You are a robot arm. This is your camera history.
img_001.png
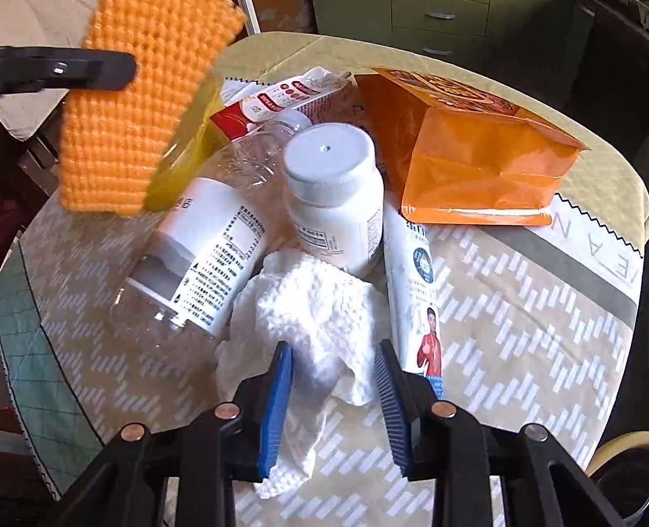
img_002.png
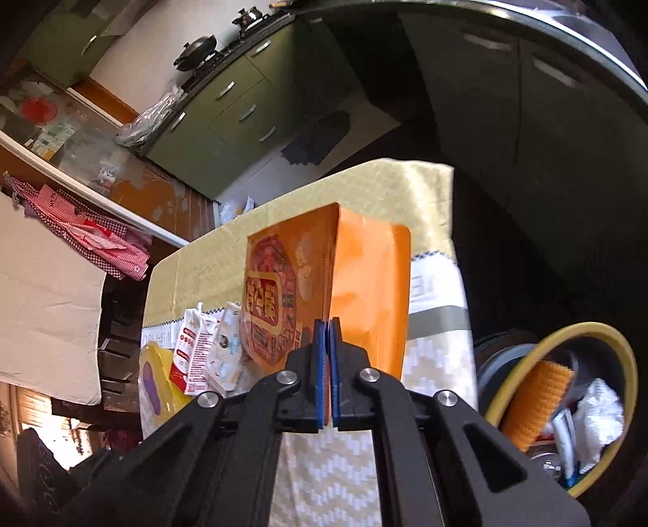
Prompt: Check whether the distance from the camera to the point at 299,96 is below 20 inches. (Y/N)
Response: N

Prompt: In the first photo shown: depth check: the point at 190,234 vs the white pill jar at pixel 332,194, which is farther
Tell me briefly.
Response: Farther: the point at 190,234

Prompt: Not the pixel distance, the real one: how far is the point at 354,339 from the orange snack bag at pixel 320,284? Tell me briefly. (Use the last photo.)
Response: Just about 1.4 inches.

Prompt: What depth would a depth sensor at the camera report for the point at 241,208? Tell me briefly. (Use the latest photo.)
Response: 53.3 inches or so.

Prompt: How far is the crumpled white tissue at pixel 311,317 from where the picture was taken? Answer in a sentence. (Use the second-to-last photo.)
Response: The camera is 5.5 inches from the crumpled white tissue at pixel 311,317.

